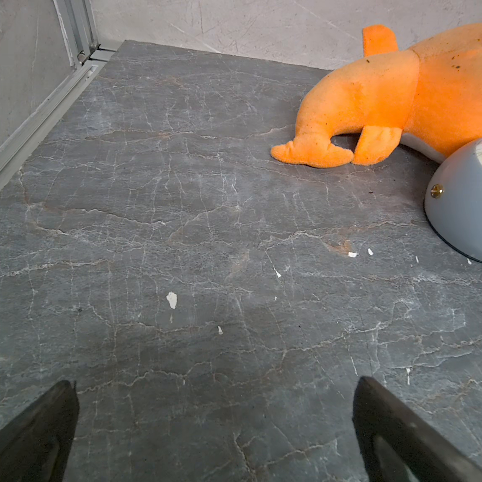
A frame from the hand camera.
lateral/vertical alignment correction for the plush toy
Right: 19.9 cm / up: 9.3 cm.

Advance the TCP 10 cm along its approach direction: would it remain short of the plush toy?
Yes.

